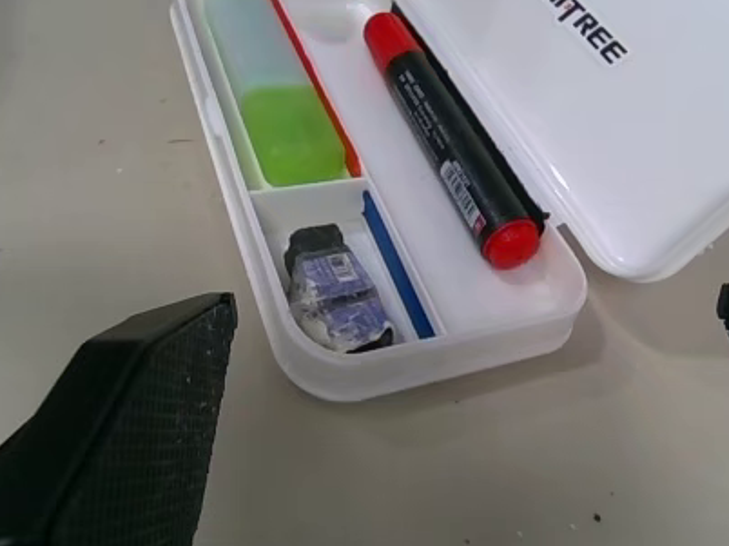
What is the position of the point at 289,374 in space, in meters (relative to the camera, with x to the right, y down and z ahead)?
(-0.018, 0.025, 0.180)

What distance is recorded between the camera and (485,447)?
175 mm

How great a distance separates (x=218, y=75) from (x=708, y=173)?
0.161 m

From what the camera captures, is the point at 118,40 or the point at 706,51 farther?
the point at 118,40

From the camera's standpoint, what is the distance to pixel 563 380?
19.1 cm

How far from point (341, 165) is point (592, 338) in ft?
0.294

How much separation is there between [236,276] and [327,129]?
54 millimetres

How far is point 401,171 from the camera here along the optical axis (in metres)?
0.238

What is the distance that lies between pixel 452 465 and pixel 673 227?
0.088m

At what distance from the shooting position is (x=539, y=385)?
7.44 inches

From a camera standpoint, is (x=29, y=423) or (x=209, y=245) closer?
(x=29, y=423)

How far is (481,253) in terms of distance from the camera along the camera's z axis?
0.696 ft

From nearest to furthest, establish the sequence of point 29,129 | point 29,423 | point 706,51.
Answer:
1. point 29,423
2. point 706,51
3. point 29,129

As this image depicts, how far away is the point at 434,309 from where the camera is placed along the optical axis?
19.4 cm

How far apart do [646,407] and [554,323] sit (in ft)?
0.112

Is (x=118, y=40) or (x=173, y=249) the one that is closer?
(x=173, y=249)

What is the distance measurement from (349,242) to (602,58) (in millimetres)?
95

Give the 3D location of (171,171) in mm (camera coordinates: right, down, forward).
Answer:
(-59, -32, 226)

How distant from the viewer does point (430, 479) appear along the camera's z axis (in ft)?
0.549

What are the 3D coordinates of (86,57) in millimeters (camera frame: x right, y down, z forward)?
(-97, -76, 256)

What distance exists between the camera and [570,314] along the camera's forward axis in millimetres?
187

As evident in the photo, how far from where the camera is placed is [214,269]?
20.4 cm

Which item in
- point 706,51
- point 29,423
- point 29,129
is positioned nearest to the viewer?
point 29,423
